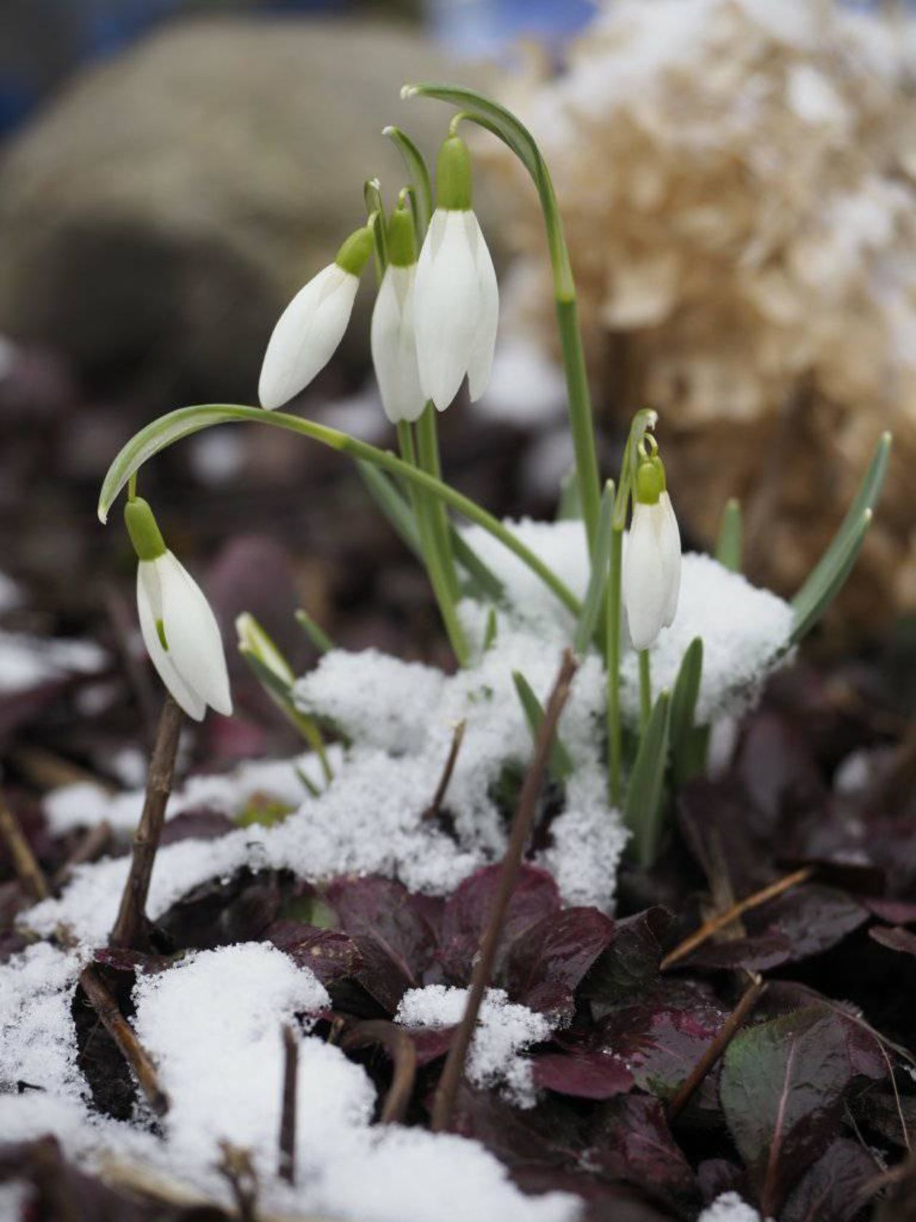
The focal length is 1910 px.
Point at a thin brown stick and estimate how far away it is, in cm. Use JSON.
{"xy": [502, 900], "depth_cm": 18.6}
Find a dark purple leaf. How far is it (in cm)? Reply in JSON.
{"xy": [786, 1096], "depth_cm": 20.1}
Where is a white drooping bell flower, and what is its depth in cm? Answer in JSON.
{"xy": [456, 287], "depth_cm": 19.8}
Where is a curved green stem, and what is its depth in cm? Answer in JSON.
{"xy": [332, 440], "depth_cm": 21.8}
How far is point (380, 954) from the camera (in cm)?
21.6
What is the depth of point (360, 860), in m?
0.237
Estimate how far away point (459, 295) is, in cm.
19.9
